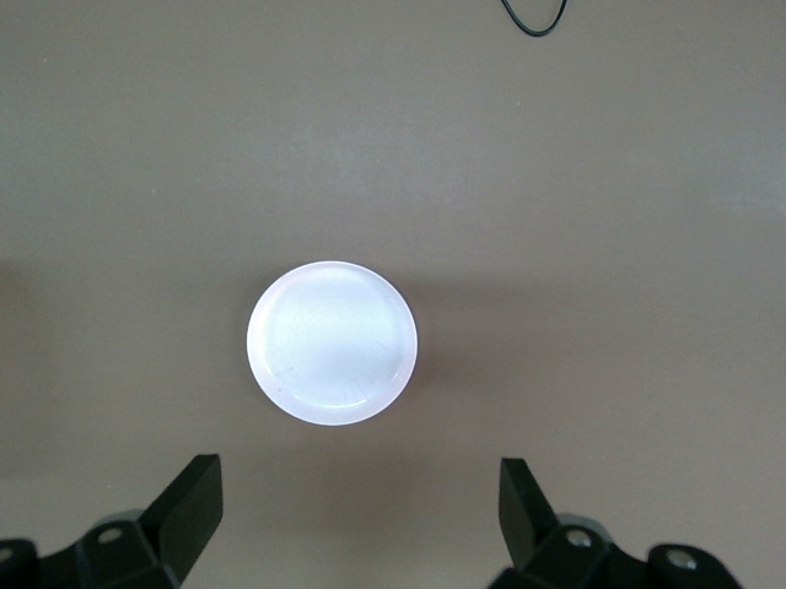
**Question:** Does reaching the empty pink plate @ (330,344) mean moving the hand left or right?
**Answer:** Left.

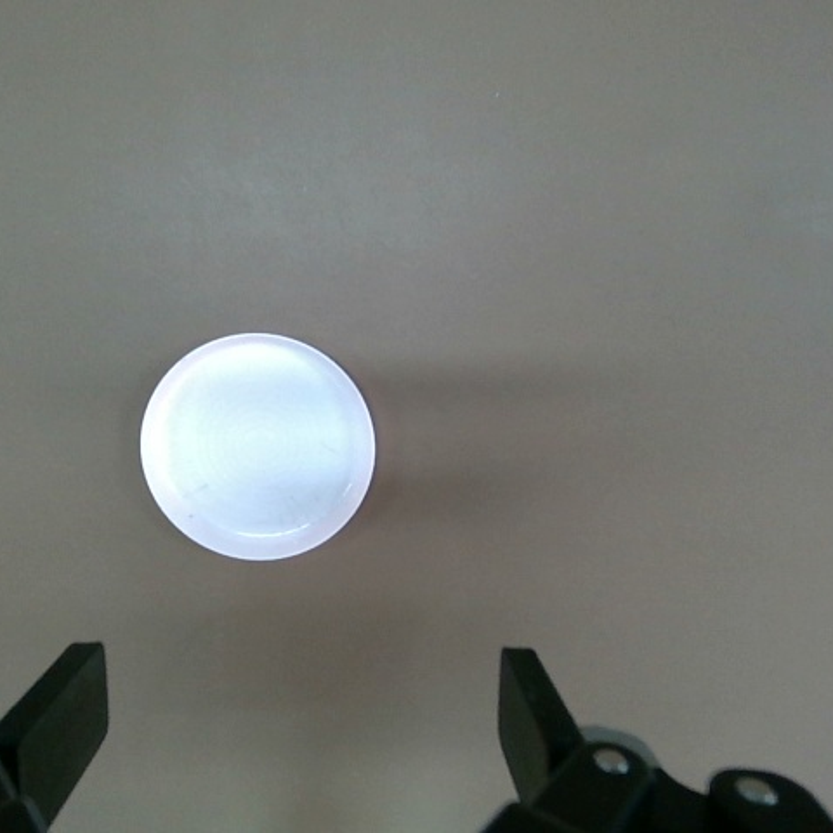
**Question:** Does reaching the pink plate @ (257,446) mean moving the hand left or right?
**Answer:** Left.

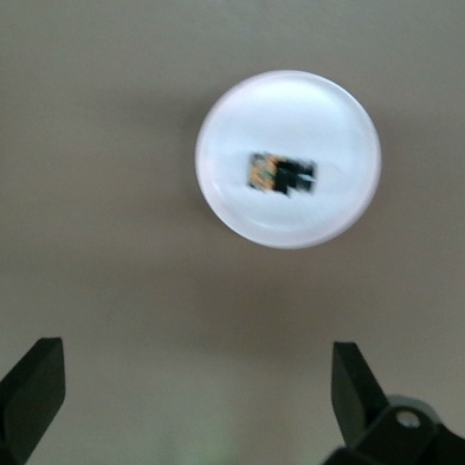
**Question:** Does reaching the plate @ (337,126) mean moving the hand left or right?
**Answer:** Right.

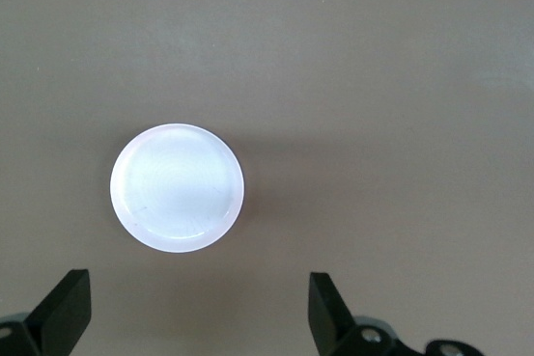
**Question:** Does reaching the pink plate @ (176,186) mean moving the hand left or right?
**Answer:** Left.

